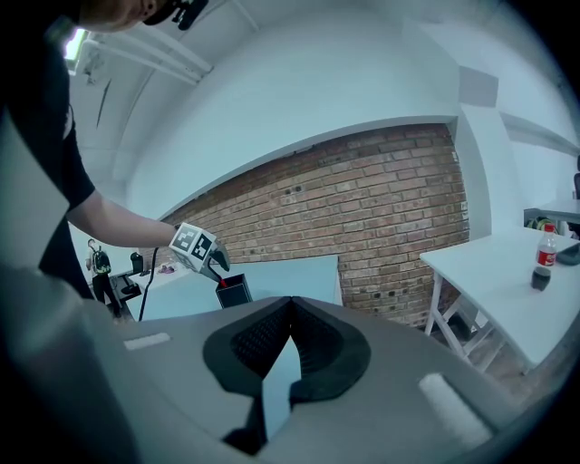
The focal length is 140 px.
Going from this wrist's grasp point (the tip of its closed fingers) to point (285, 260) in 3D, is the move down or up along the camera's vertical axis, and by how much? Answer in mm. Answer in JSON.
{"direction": "down", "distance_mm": 143}

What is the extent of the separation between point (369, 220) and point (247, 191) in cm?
81.0

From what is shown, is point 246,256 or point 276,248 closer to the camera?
point 276,248

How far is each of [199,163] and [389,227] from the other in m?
1.397

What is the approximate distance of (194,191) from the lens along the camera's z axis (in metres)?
0.972

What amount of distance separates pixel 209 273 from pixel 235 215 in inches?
29.01

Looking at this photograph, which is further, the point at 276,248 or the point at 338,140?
the point at 276,248

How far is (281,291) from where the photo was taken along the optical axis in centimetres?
48.7

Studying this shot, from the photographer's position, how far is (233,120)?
0.750 metres

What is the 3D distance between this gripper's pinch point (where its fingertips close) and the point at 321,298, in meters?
0.336

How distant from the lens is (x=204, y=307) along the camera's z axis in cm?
43.9

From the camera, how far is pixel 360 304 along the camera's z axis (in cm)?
77.1

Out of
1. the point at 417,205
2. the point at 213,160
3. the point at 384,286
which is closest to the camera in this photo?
the point at 417,205

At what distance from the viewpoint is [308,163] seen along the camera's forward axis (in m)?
0.762

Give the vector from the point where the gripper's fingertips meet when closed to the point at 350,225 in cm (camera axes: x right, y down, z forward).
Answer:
(33.1, -8.5, 62.8)

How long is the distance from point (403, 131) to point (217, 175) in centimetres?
121.1

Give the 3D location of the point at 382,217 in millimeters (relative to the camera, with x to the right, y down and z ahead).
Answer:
(492, -76, 666)

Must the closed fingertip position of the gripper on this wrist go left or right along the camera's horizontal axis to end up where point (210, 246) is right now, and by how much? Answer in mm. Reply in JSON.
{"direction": "left", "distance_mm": 193}

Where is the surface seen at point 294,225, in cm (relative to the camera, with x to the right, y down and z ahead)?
(1.6, -3.6, 84.8)

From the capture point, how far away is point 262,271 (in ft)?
2.485

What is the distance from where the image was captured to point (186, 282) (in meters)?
0.775

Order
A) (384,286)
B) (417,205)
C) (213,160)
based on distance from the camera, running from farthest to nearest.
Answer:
1. (213,160)
2. (384,286)
3. (417,205)

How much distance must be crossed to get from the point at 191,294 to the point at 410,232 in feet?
3.993

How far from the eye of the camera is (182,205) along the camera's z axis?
3.792 ft

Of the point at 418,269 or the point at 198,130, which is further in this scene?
the point at 198,130

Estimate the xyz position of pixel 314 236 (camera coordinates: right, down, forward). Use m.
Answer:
(0.135, 0.036, 0.815)

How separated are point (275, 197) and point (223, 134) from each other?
601mm
